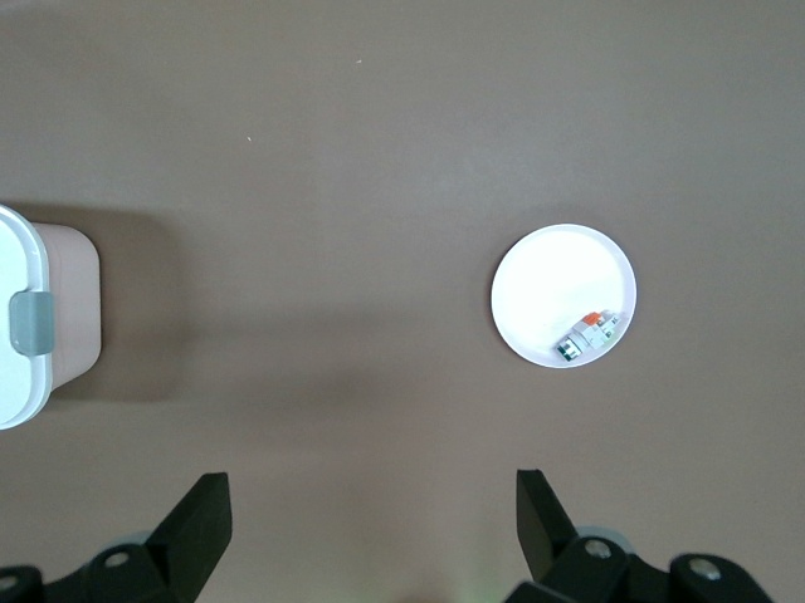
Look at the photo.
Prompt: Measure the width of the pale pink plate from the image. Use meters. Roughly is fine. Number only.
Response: 0.19

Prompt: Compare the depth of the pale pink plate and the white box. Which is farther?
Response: pale pink plate

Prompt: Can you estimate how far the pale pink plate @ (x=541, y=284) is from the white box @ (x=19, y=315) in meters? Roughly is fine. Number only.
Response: 0.58

